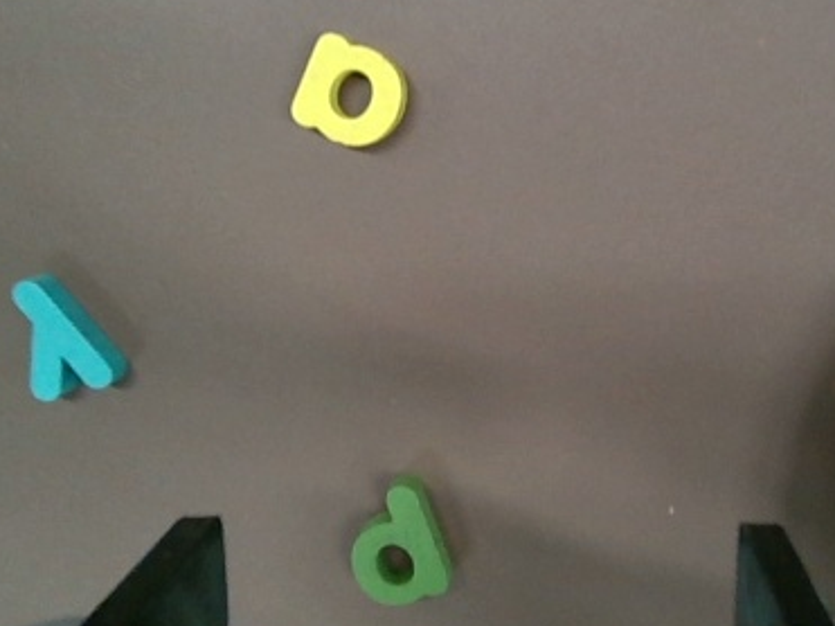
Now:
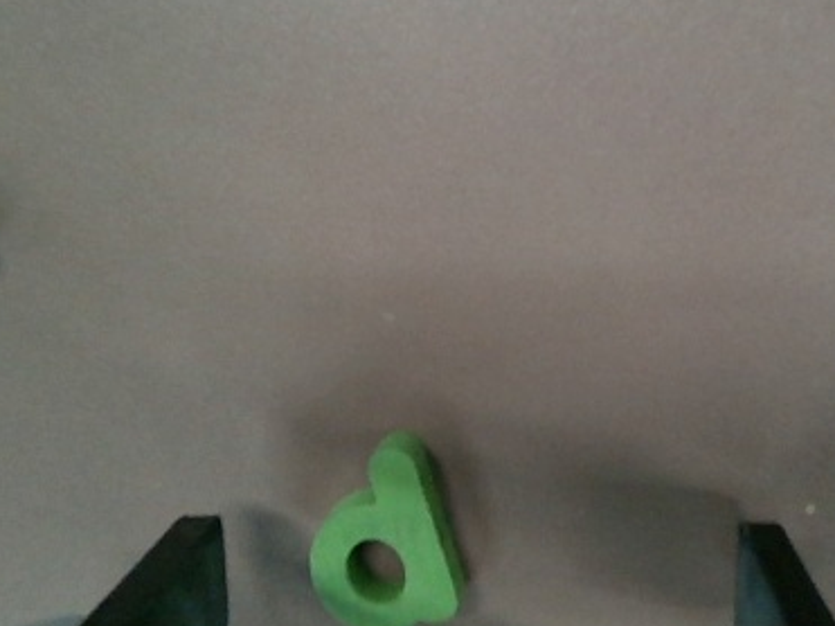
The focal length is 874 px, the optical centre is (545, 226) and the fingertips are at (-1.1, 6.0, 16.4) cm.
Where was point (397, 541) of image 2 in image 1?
[407, 545]
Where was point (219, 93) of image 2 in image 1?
[277, 262]
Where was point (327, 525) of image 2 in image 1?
[361, 537]
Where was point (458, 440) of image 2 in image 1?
[446, 479]
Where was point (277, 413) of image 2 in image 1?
[325, 466]
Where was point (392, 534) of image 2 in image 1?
[404, 541]
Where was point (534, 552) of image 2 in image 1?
[497, 549]
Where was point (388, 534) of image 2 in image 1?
[401, 541]
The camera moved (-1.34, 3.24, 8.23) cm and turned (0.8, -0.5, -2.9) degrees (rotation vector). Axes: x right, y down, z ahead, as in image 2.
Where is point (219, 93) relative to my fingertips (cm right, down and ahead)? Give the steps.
Match in image 1: (277, 262)
Lens distortion: small
Corrected for the turn = (277, 262) rotated by (-0.8, 0.5, 2.9) degrees = (283, 261)
Disparity in y = 261 − 93 = 168 px
Pixels from centre = 261 − 226 = 35 px
Depth = (focal length × move down − pixels from centre × move ahead) ÷ disparity = (874 × 3.24 − 35 × 8.23) ÷ 168 = (2831.76 − 288.05) ÷ 168 = 2543.71 ÷ 168 = 15.1 cm
Right of the camera = (x − centre x) × depth ÷ focal length = (219 − 545) × 15.1 ÷ 874 = -5.6 cm
Down from the camera = (y − centre y) × depth ÷ focal length = (93 − 226) × 15.1 ÷ 874 = -2.3 cm
From the fingertips = (right, down, depth) − fingertips = (-5.6, -2.3, 15.1) − (-1.1, 6.0, 16.4) = (-4.5, -8.3, -1.3) cm
Is that point where the fingertips would close? no
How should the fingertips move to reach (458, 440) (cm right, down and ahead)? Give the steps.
Match in image 1: (446, 479)
Lens distortion: small
Corrected for the turn = (446, 479) rotated by (-0.8, 0.5, 2.9) degrees = (440, 487)
Disparity in y = 487 − 440 = 47 px
Pixels from centre = 487 − 226 = 261 px
Depth = (focal length × move down − pixels from centre × move ahead) ÷ disparity = (874 × 3.24 − 261 × 8.23) ÷ 47 = (2831.76 − 2148.03) ÷ 47 = 683.73 ÷ 47 = 14.5 cm
Right of the camera = (x − centre x) × depth ÷ focal length = (458 − 545) × 14.5 ÷ 874 = -1.4 cm
Down from the camera = (y − centre y) × depth ÷ focal length = (440 − 226) × 14.5 ÷ 874 = 3.6 cm
From the fingertips = (right, down, depth) − fingertips = (-1.4, 3.6, 14.5) − (-1.1, 6.0, 16.4) = (-0.3, -2.4, -1.9) cm
Is that point where the fingertips would close? no
